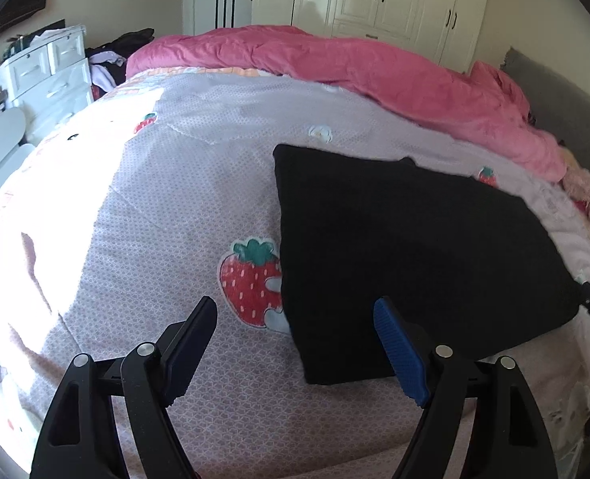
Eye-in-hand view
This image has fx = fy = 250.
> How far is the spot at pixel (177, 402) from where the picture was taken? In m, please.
0.112 m.
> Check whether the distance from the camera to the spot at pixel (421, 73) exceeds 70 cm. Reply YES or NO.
NO.
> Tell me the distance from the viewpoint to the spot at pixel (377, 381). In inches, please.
5.3 in.
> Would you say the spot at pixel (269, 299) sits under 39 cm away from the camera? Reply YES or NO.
YES.
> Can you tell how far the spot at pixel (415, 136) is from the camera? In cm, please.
36.7 cm.
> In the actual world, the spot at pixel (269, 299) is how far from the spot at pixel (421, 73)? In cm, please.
54.6 cm.
